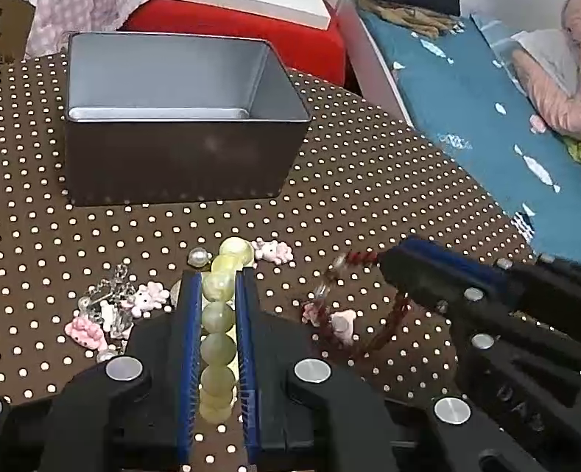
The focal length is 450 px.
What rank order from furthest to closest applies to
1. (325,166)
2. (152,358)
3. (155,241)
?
(325,166)
(155,241)
(152,358)

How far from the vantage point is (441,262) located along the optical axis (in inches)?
7.26

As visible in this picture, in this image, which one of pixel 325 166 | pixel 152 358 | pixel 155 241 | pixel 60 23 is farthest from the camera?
pixel 60 23

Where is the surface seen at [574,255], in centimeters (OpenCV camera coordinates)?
(65.4, 7.0, 89.9)

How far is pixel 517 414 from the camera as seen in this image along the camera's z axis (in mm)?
111

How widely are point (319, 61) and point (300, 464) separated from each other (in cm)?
142.9

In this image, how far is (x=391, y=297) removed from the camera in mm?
292

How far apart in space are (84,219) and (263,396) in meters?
0.215

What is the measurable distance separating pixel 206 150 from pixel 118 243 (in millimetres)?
75

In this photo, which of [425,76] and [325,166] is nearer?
[325,166]

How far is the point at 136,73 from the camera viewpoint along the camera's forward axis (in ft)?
0.956

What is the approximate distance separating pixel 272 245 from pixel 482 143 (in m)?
0.939

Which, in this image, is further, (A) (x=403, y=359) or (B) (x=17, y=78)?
(B) (x=17, y=78)

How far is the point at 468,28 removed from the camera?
1.553 m

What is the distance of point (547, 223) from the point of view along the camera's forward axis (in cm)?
93.7

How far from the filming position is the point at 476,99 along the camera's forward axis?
3.912ft

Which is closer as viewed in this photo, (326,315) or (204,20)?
(326,315)

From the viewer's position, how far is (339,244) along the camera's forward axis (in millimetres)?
306

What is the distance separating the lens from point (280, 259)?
0.278 meters

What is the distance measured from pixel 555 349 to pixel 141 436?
0.125 metres

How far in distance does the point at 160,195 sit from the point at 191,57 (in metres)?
0.105

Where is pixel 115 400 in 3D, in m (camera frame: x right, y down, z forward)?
(-0.027, 0.028, 0.067)

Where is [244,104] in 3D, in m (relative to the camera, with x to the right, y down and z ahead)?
(-0.036, -0.104, 0.348)
